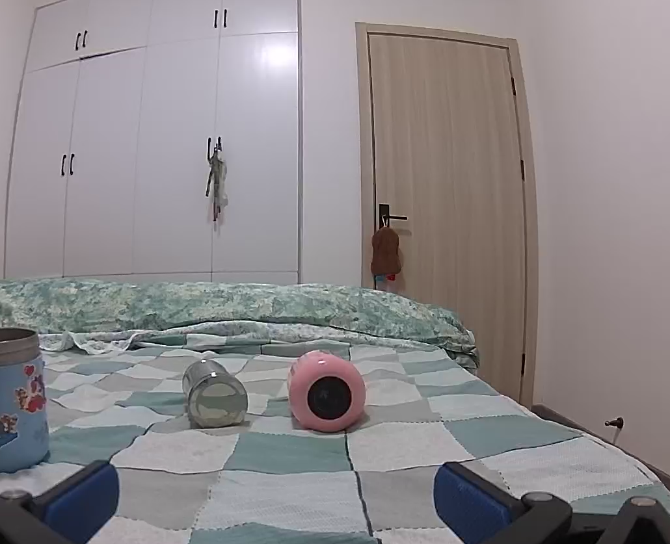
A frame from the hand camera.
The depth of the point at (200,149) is 228.9 centimeters.
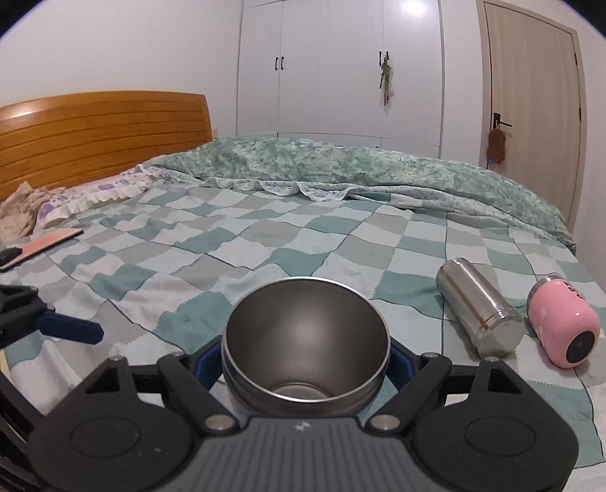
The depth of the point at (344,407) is 9.5 centimeters.
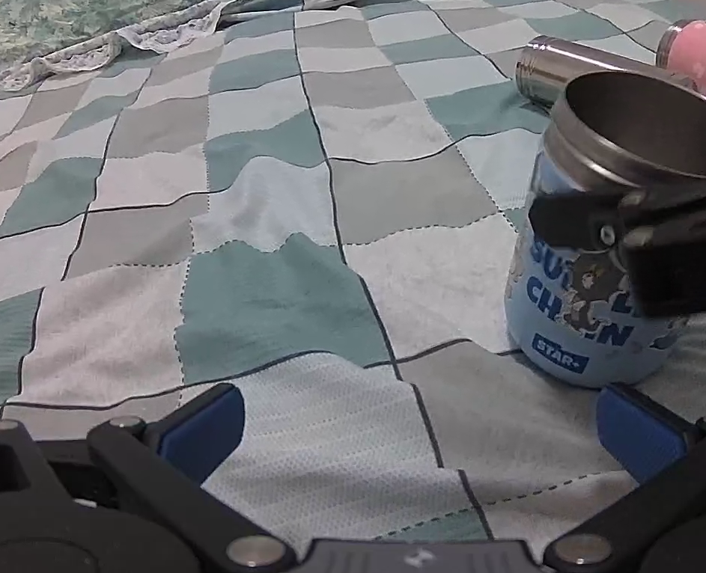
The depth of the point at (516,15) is 64.5 centimeters.
